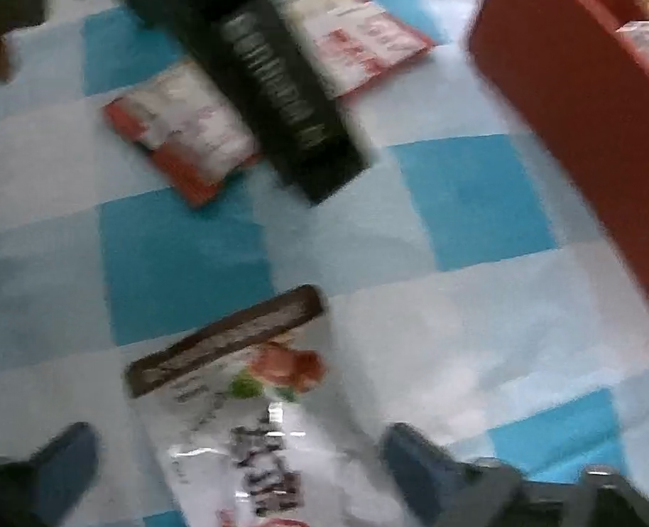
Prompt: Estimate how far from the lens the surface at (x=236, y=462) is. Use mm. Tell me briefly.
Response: It's roughly 145 mm from the lens.

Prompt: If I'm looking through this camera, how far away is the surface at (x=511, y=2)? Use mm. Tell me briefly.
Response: I'd say 198 mm.

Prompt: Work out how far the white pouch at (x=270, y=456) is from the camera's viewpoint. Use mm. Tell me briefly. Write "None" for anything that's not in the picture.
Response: The white pouch at (x=270, y=456) sits about 147 mm away.

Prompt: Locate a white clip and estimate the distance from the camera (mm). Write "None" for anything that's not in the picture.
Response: None

